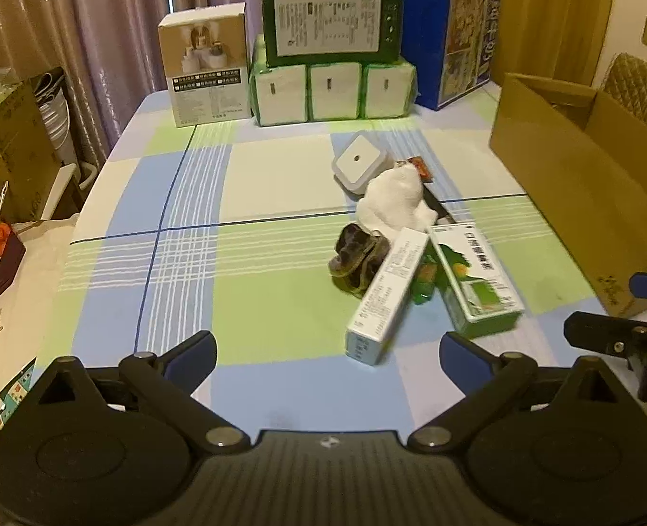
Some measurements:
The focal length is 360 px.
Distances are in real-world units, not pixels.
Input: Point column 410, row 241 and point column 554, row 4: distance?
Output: 866 mm
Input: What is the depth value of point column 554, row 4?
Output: 582 mm
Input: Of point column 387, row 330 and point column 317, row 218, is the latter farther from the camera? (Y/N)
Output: Y
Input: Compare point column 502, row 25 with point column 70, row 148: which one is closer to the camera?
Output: point column 502, row 25
